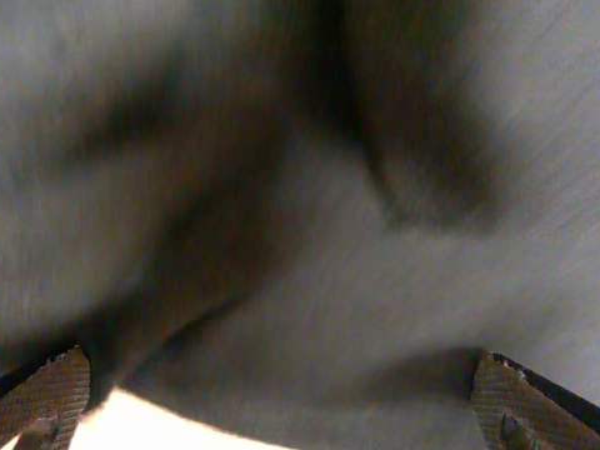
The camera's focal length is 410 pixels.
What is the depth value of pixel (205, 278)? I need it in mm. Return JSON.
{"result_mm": 97}
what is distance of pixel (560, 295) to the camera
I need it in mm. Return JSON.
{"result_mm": 108}
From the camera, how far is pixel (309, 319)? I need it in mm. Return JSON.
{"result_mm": 103}
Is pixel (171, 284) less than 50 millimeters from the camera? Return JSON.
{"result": false}
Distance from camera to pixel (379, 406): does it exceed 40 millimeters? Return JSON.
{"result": true}
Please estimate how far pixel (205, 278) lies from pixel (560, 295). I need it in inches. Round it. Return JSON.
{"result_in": 4}
